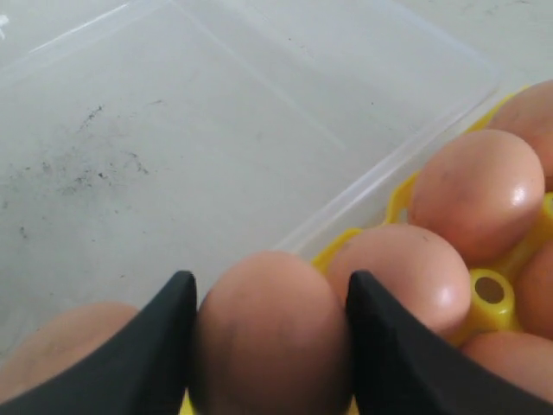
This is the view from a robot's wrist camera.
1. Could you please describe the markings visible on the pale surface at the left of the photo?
Small dark specks and smudges
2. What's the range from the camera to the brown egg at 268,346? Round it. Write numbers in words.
nine centimetres
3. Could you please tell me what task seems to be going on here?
Picking up or placing an egg
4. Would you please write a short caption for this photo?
A dark two-fingered gripper closes around a brown egg beside a yellow egg tray.
